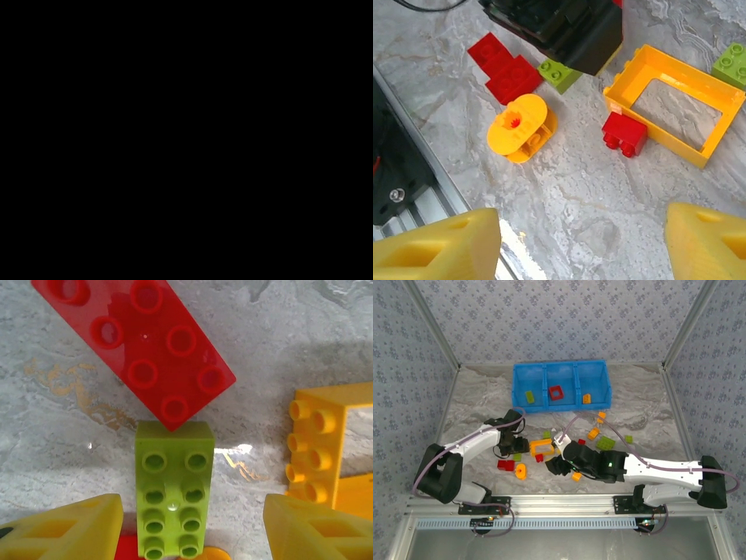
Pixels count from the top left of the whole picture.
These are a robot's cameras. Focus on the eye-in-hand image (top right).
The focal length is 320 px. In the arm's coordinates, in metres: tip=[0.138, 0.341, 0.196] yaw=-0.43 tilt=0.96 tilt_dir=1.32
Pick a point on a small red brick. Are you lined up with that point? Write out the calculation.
Small red brick: at (624, 135)
Going straight down, the gripper lands at: (637, 251)
Gap right in the image ≈ 0.001 m
Gap up in the image ≈ 0.084 m
Image right, in the arm's axes = (cos(yaw), sin(yaw)) = (cos(-0.43), sin(-0.43)) = (0.909, -0.417)
Image up, in the arm's axes = (-sin(yaw), cos(yaw)) = (0.417, 0.909)
Move = gap right × image right + gap up × image up = 0.001 × (0.909, -0.417) + 0.084 × (0.417, 0.909) = (0.036, 0.076) m
New position = tip + move = (0.138, 0.341) + (0.036, 0.076) = (0.174, 0.417) m
Distance to move = √(0.036² + 0.076²) = 0.084 m
Lined up (within 0.02 m)? 0.084 ≥ 0.02, so no
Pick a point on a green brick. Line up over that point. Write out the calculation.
Green brick: at (561, 73)
Going straight down, the gripper lands at: (637, 251)
Gap right in the image ≈ -0.056 m
Gap up in the image ≈ 0.158 m
Image right, in the arm's axes = (cos(yaw), sin(yaw)) = (cos(-0.43), sin(-0.43)) = (0.909, -0.417)
Image up, in the arm's axes = (-sin(yaw), cos(yaw)) = (0.417, 0.909)
Move = gap right × image right + gap up × image up = -0.056 × (0.909, -0.417) + 0.158 × (0.417, 0.909) = (0.015, 0.167) m
New position = tip + move = (0.138, 0.341) + (0.015, 0.167) = (0.153, 0.508) m
Distance to move = √(0.015² + 0.167²) = 0.168 m
Already lined up (within 0.02 m)? 0.168 ≥ 0.02, so no
